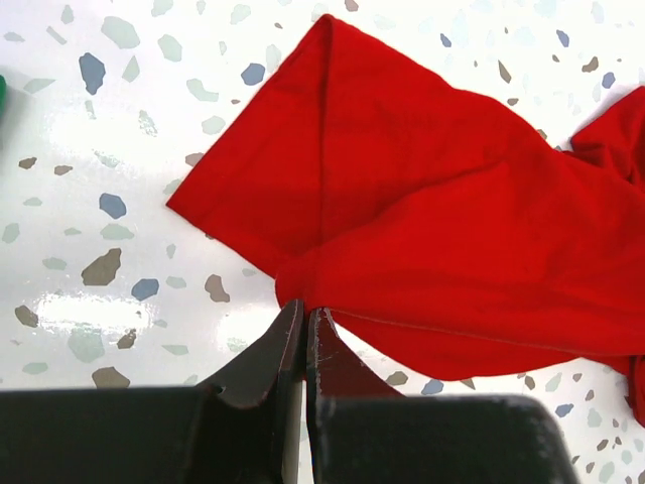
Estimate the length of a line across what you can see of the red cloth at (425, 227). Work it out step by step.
Actual size ~ 19.4 cm
Edges: (396, 359), (457, 89)
Apparent size = sqrt((457 - 396)**2 + (359 - 89)**2) = 277 px
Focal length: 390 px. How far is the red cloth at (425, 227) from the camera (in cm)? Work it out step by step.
Depth = focal length * actual size / apparent size = 390 * 19.4 / 277 = 27.3 cm
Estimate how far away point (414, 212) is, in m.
0.265
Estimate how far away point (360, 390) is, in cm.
7.3
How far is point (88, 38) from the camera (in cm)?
21.3
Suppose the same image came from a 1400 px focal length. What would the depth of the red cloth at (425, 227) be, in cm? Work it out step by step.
Depth = focal length * actual size / apparent size = 1400 * 19.4 / 277 = 98.1 cm
